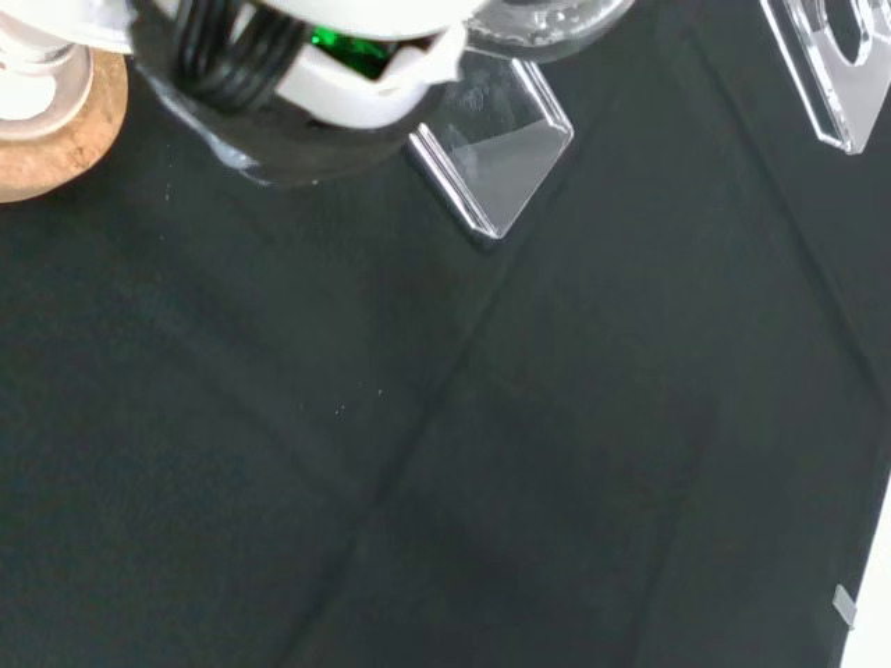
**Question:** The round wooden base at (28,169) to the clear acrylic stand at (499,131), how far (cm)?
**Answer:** 24.9 centimetres.

